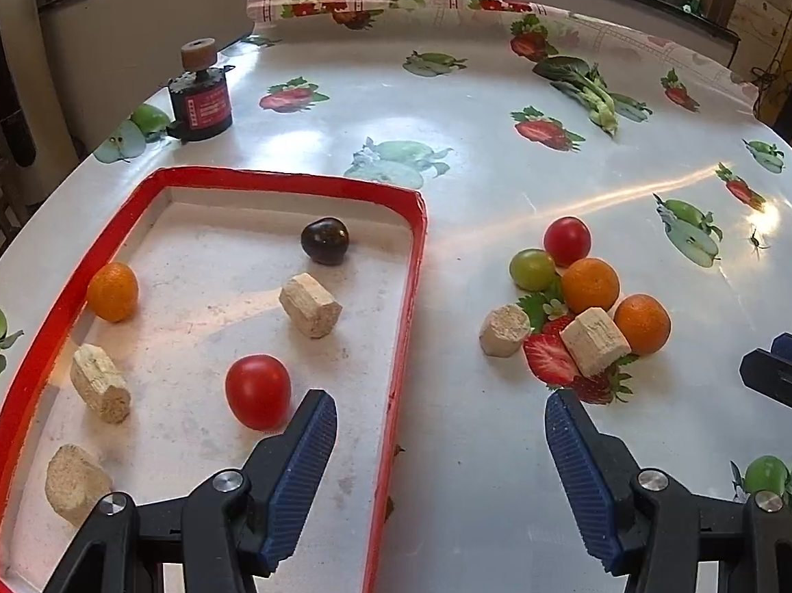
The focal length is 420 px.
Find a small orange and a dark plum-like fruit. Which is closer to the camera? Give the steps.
Small orange: pixel (112, 290), depth ≈ 18.8 cm
Dark plum-like fruit: pixel (325, 240), depth ≈ 24.0 cm
Compare the depths: 18.8 < 24.0
Closer to the camera: small orange
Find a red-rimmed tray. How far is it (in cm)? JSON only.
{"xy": [406, 318], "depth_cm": 22.2}
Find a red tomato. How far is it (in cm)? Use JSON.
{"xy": [257, 390], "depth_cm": 16.7}
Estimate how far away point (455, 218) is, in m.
0.296
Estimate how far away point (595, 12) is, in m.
1.063
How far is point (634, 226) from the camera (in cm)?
32.0
